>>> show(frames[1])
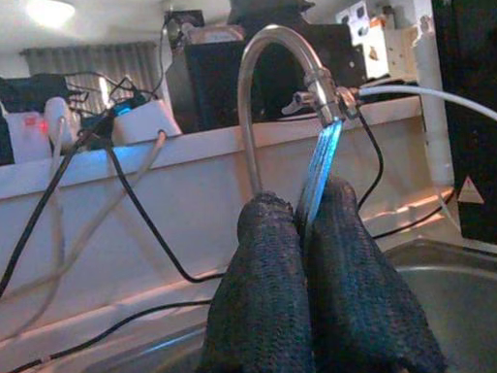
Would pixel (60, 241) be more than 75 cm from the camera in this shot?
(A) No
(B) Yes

A

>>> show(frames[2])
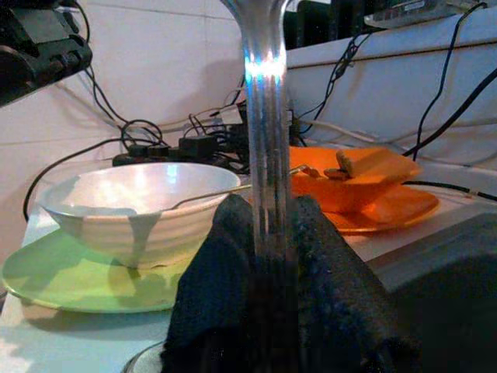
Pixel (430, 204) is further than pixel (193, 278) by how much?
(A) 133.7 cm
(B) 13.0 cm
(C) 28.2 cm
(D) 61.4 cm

C

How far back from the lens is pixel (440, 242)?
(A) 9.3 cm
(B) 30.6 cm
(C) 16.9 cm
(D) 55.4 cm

B

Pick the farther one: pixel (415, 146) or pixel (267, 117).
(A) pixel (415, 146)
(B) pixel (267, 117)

A

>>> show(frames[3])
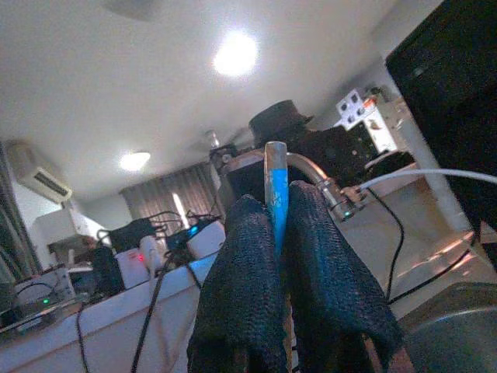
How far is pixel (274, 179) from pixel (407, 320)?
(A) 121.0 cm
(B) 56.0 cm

B

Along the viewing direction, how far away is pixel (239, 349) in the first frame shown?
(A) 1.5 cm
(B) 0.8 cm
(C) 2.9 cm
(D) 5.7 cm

D

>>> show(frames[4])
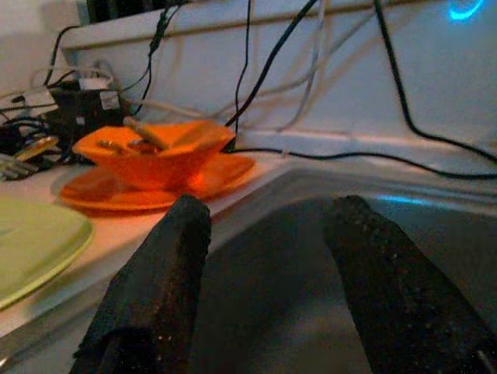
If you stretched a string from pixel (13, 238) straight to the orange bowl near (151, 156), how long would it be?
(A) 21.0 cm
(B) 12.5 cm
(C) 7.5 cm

B

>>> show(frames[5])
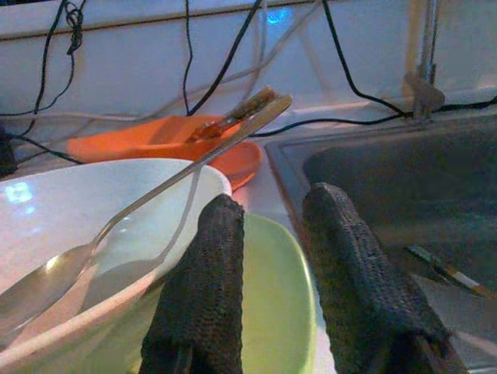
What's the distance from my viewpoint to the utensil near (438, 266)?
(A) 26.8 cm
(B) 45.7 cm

B

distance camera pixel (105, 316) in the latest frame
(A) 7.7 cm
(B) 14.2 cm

A

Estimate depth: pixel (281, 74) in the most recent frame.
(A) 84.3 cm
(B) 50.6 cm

B

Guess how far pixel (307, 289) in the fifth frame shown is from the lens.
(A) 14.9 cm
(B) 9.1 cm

A

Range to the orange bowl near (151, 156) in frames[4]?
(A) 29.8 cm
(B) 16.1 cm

A

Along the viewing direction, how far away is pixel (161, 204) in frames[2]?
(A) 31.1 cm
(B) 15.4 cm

A

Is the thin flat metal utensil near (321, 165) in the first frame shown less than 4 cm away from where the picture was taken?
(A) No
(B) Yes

A

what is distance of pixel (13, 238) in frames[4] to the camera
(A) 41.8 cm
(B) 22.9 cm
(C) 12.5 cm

B

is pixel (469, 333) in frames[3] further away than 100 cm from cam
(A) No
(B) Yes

A

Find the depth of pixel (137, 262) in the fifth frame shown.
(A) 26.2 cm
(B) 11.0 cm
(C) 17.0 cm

C

